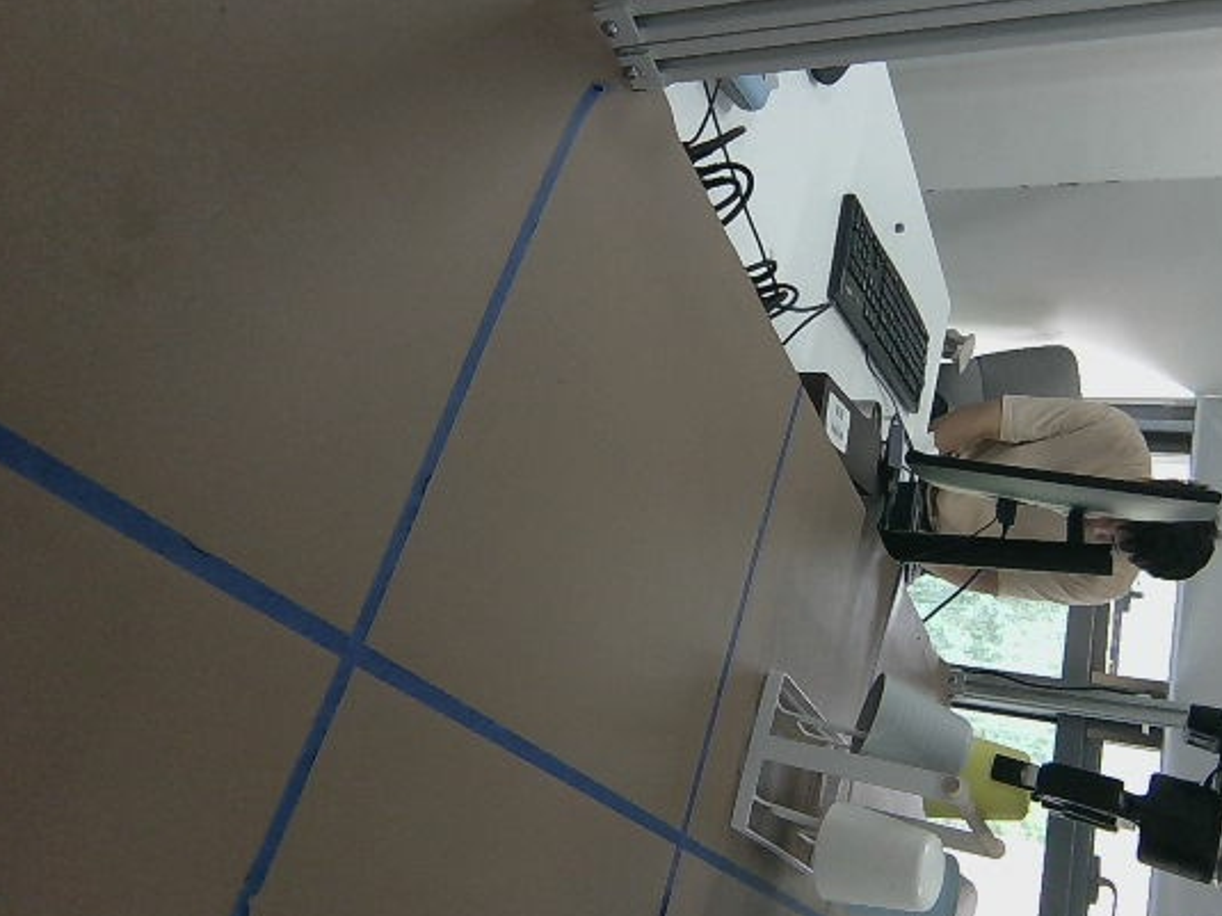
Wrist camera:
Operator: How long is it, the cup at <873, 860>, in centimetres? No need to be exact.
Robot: Approximately 10 centimetres.
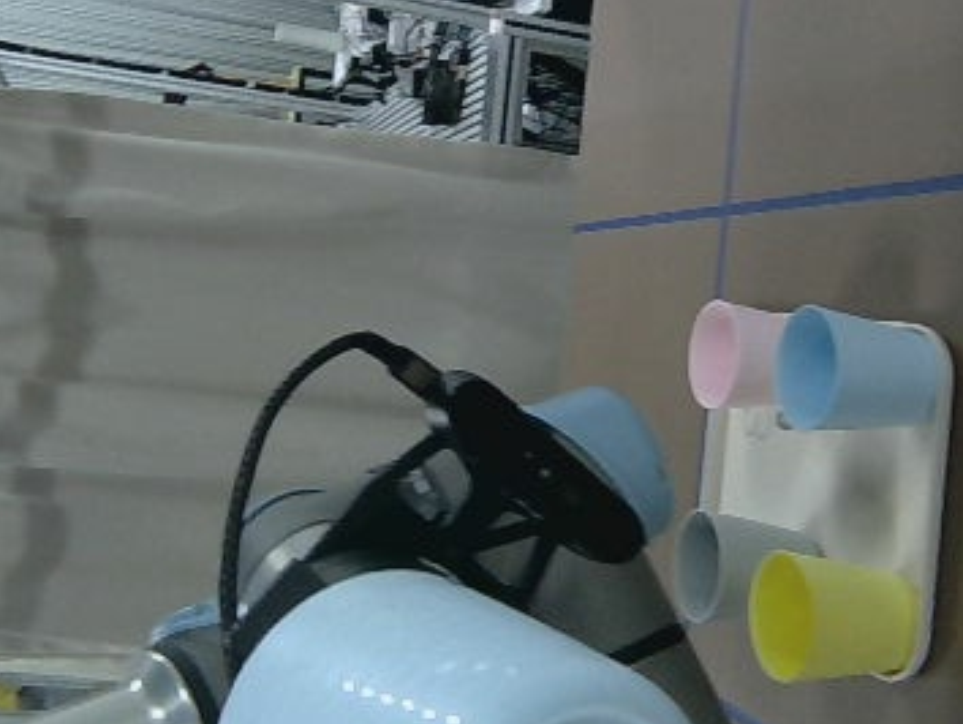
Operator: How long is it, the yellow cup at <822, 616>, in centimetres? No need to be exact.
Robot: Approximately 10 centimetres.
